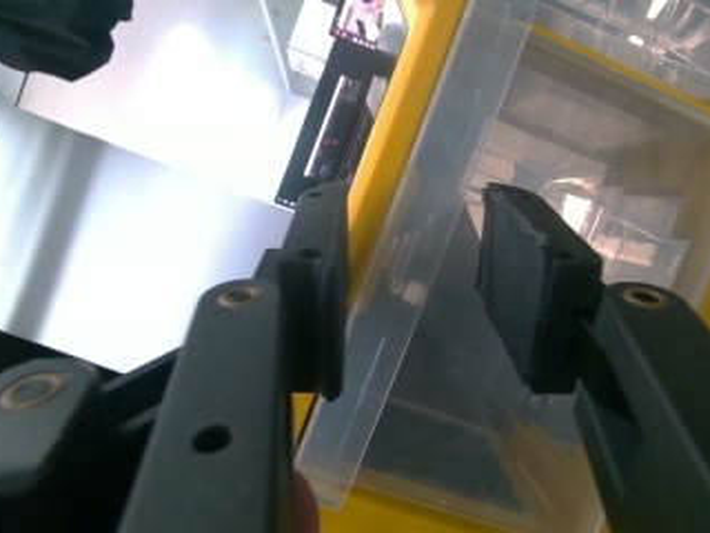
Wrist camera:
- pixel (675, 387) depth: 0.06 m.
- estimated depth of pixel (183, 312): 1.33 m.
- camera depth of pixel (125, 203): 1.34 m.
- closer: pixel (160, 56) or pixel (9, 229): Pixel (9, 229).
